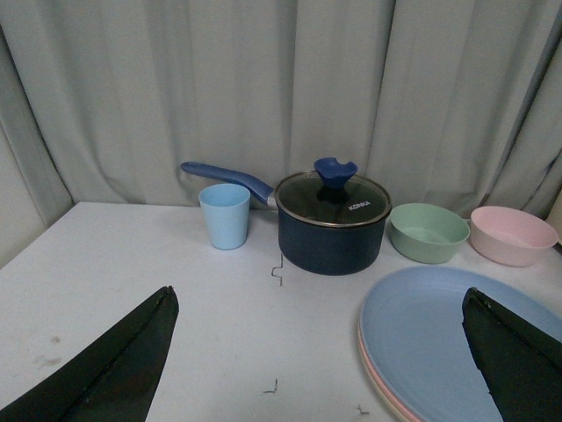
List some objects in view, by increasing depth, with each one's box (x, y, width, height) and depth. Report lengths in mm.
- dark blue saucepan: [181, 157, 211, 118]; 465 mm
- gray curtain: [0, 0, 562, 216]; 518 mm
- light blue cup: [198, 184, 52, 66]; 521 mm
- green bowl: [389, 203, 81, 61]; 591 mm
- pink bowl: [470, 206, 88, 60]; 593 mm

